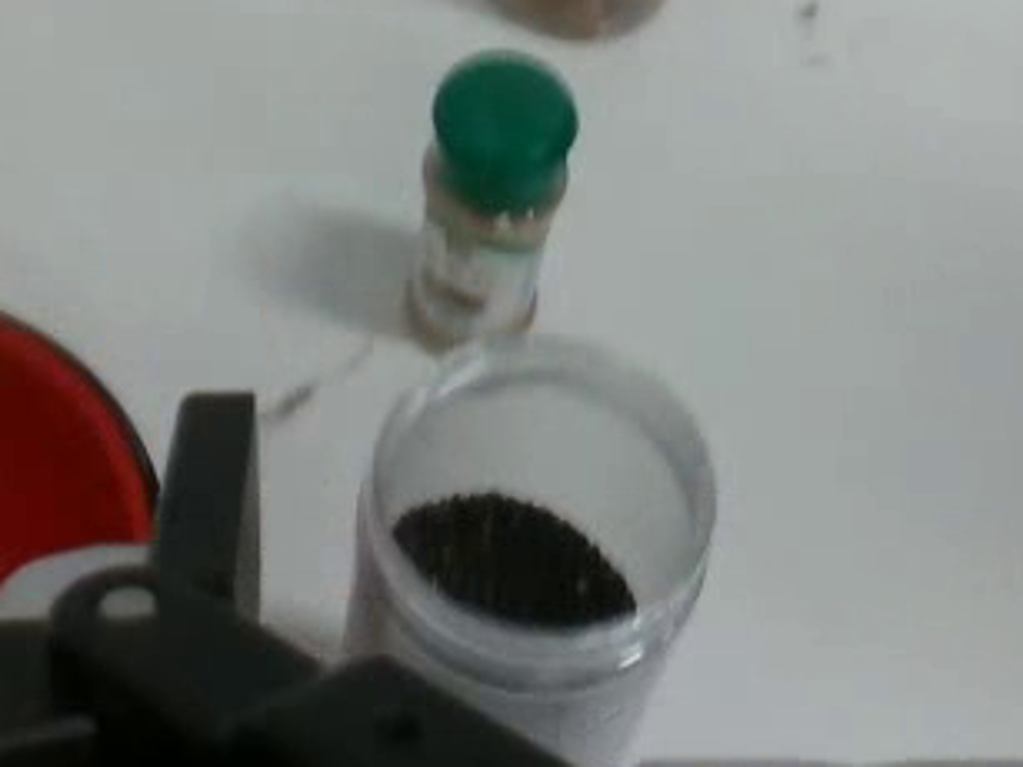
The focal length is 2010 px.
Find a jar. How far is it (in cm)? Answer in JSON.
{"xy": [541, 425], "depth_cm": 37.2}
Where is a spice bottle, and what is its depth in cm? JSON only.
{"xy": [501, 108], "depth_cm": 49.4}
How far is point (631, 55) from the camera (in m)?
0.635
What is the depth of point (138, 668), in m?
0.131
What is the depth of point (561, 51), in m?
0.635
